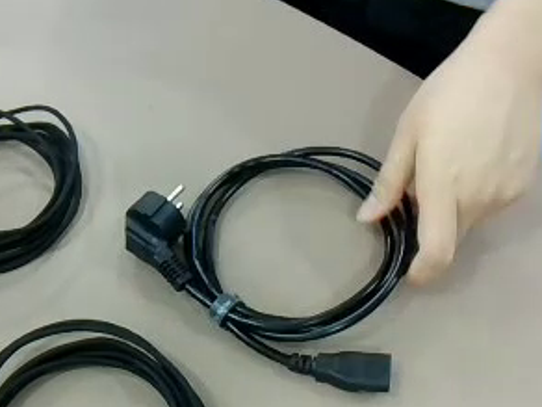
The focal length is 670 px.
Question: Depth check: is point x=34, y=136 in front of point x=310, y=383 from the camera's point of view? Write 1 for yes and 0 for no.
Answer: 0

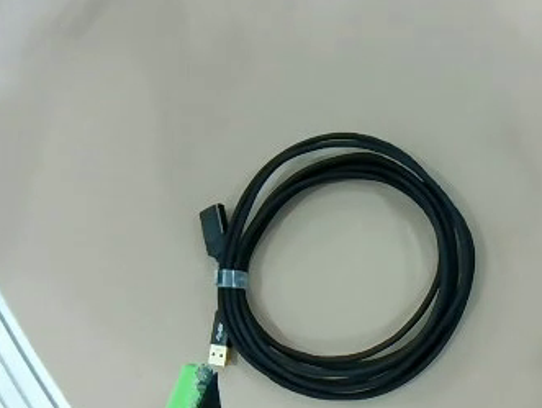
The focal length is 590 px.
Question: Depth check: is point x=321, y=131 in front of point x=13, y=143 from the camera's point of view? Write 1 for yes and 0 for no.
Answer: 1

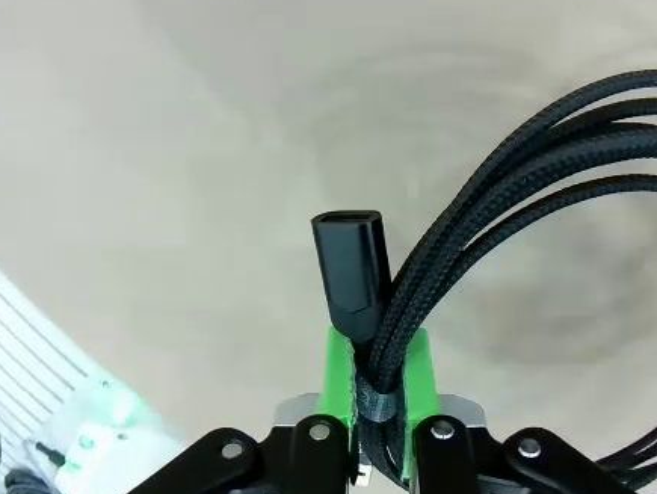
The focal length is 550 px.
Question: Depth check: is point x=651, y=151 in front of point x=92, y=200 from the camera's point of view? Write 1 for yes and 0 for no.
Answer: 1

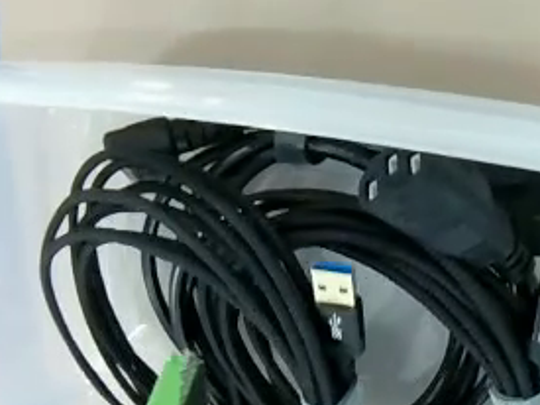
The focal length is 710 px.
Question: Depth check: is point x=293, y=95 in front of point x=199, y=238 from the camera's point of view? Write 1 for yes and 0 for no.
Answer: 1

